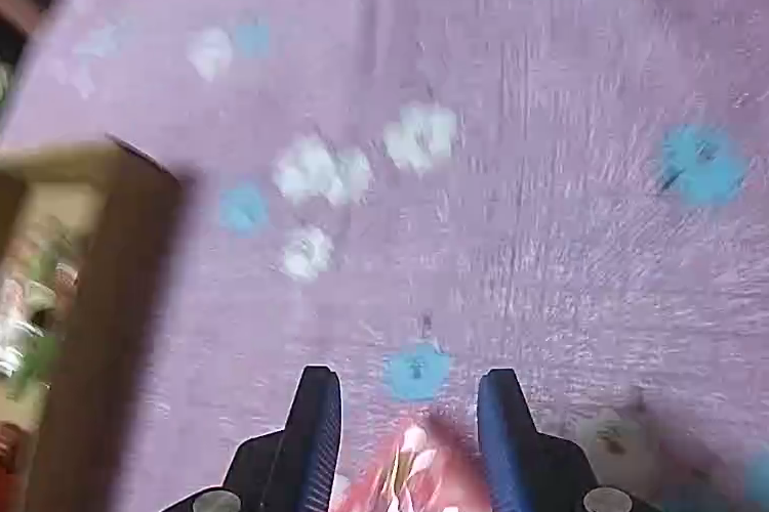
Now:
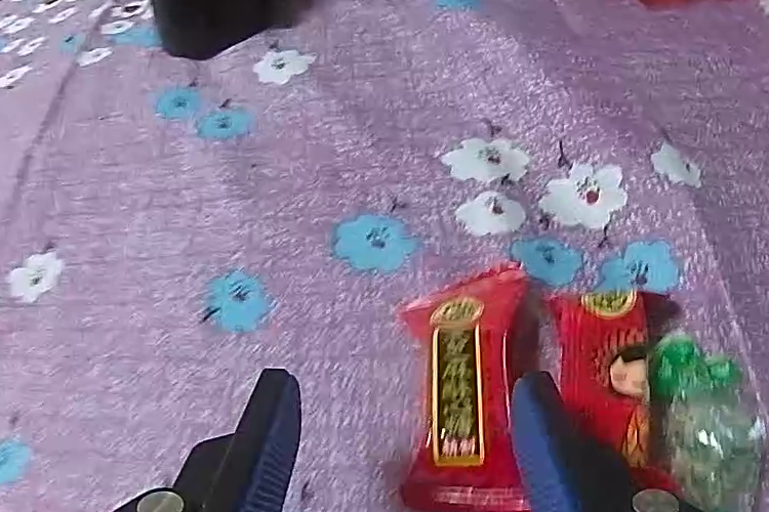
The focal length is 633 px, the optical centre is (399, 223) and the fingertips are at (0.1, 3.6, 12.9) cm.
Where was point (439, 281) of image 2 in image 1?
out of view
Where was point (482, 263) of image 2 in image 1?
out of view
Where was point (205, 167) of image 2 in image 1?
out of view
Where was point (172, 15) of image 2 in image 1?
out of view
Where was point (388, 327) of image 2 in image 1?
out of view
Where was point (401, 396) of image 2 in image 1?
out of view
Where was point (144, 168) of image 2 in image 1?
out of view
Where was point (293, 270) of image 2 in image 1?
[766, 121]
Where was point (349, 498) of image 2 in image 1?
out of view
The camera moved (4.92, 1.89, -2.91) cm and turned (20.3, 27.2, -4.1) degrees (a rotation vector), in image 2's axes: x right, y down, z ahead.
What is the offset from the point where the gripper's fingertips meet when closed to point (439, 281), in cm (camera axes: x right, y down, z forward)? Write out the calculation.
Same point in image 1: out of view, so can't triangulate
Depth by eye: about 17.7 cm
Right of the camera = (x - centre x) * depth / focal length = (439 - 399) * 17.7 / 633 = 1.1 cm
Down from the camera = (y - centre y) * depth / focal length = (281 - 223) * 17.7 / 633 = 1.6 cm
Offset = (right, down, depth) - fingertips = (1.1, 1.6, 17.7) - (0.1, 3.6, 12.9) = (1.0, -2.0, 4.8) cm
If I closed now, would that point be between the fingertips? no
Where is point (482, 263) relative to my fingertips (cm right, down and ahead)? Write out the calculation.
Same point in image 1: out of view, so can't triangulate
Depth by eye: about 17.9 cm
Right of the camera = (x - centre x) * depth / focal length = (482 - 399) * 17.9 / 633 = 2.3 cm
Down from the camera = (y - centre y) * depth / focal length = (263 - 223) * 17.9 / 633 = 1.1 cm
Offset = (right, down, depth) - fingertips = (2.3, 1.1, 17.9) - (0.1, 3.6, 12.9) = (2.2, -2.5, 5.0) cm
If I closed now, would that point be between the fingertips? no
